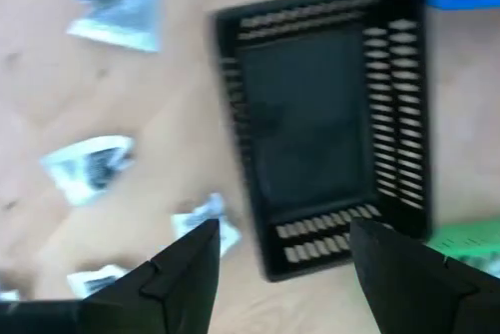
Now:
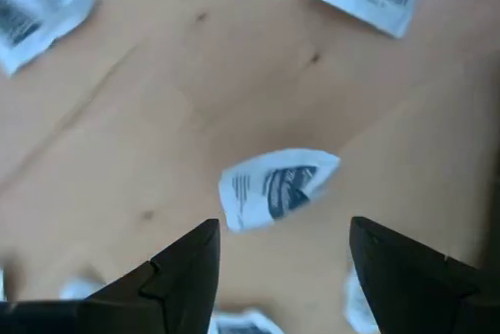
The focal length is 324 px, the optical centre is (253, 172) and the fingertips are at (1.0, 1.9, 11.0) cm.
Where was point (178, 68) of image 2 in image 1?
[5, 95]
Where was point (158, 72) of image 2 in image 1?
out of view
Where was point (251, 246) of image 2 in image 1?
[94, 213]
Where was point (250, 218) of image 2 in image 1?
[85, 192]
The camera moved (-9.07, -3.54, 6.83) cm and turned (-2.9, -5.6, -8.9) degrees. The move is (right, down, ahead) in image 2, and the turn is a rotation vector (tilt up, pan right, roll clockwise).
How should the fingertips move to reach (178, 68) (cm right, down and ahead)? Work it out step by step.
Same point in image 1: (5, 95)
Lens distortion: small
Corrected for the turn = (5, 95) rotated by (2.9, 5.6, 8.9) degrees = (63, 50)
Disparity in x = 63 - 178 = -115 px
Pixels from centre = 63 - 253 = -190 px
Depth = (focal length × move right - pixels from centre × move ahead) / disparity = (324 × (-9.07) - (-190) × 6.83) / (-115) = (-2938.68 - (-1297.7)) / (-115) = -1640.98 / (-115) = 14.3 cm
Right of the camera = (x - centre x) × depth / focal length = (178 - 253) × 14.3 / 324 = -3.3 cm
Down from the camera = (y - centre y) × depth / focal length = (68 - 172) × 14.3 / 324 = -4.6 cm
From the fingertips = (right, down, depth) - fingertips = (-3.3, -4.6, 14.3) - (1.0, 1.9, 11.0) = (-4.3, -6.5, 3.3) cm
Would closing now pinch that exact spot? no
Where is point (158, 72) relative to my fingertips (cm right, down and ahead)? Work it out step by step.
Same point in image 1: out of view, so can't triangulate
Estimated depth ≈ 13.9 cm
Right of the camera = (x - centre x) × depth / focal length = (158 - 253) × 13.9 / 324 = -4.1 cm
Down from the camera = (y - centre y) × depth / focal length = (72 - 172) × 13.9 / 324 = -4.3 cm
From the fingertips = (right, down, depth) - fingertips = (-4.1, -4.3, 13.9) - (1.0, 1.9, 11.0) = (-5.1, -6.2, 2.9) cm
Would closing now pinch that exact spot? no
